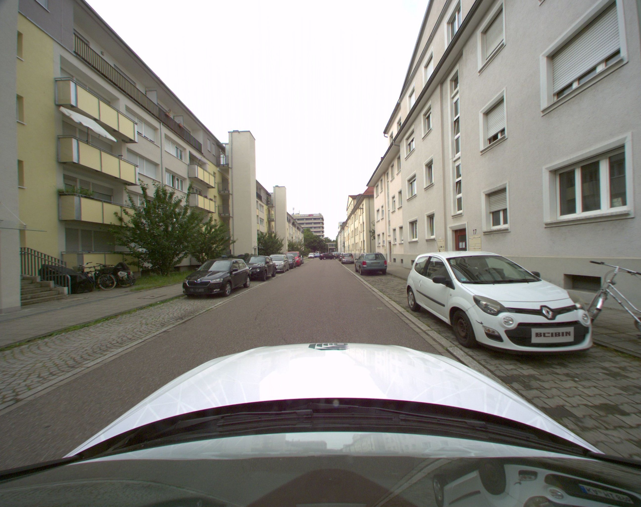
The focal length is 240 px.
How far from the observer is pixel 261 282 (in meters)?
14.6

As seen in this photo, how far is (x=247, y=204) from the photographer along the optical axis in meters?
28.8

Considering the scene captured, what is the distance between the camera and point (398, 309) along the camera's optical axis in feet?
20.7

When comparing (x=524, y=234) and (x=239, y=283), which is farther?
(x=239, y=283)

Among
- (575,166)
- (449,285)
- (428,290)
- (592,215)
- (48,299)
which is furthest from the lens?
(48,299)

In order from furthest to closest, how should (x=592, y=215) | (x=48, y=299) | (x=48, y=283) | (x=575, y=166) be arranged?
(x=48, y=283)
(x=48, y=299)
(x=575, y=166)
(x=592, y=215)

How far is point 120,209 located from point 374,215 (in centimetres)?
2582

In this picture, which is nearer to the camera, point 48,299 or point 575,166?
point 575,166

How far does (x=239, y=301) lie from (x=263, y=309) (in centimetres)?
205

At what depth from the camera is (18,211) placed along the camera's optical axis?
6901 mm

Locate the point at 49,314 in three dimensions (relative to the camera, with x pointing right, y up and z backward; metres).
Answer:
(-7.57, -1.68, -6.59)

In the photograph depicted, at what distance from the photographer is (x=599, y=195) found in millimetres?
5539

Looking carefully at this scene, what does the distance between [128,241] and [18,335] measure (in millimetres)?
9809

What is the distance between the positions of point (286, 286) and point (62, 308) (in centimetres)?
758

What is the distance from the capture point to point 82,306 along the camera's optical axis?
7.64 meters

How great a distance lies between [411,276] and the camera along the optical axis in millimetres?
6099

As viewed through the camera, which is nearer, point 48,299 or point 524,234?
point 524,234

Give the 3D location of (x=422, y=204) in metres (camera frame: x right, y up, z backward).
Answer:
(6.16, 2.97, -15.11)

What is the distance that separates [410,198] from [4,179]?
1842cm

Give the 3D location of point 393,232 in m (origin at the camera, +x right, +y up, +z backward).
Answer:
(6.72, 1.88, -23.59)

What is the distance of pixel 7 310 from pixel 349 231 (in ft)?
194

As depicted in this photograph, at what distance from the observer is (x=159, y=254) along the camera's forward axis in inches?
555

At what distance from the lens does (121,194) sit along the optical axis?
1536 centimetres
